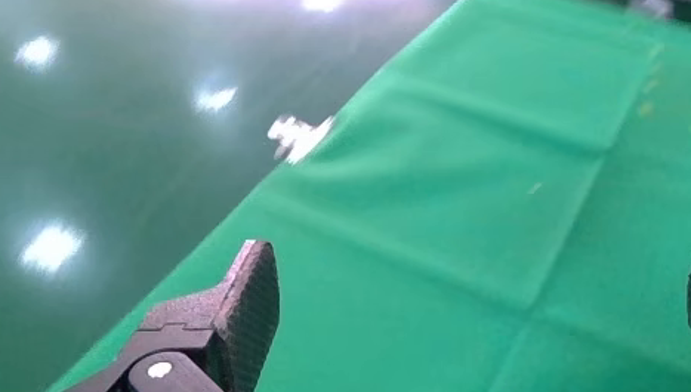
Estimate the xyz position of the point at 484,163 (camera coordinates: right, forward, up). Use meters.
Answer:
(0.160, 0.727, 0.037)

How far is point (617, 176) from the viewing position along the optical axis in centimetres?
71.2

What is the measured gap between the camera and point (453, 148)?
0.742 metres

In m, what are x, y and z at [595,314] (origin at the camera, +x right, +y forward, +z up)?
(0.238, 0.582, -0.113)

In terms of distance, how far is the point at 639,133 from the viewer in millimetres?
763

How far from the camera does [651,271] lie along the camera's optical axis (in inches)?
24.29

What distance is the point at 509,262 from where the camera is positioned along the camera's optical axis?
62.7cm

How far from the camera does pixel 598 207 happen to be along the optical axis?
2.224 ft

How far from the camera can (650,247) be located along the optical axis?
0.639 meters

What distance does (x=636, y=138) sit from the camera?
29.80 inches

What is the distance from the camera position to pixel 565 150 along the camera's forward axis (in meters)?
0.744

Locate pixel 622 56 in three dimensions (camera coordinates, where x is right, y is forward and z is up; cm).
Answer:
(39.3, 87.7, 19.9)
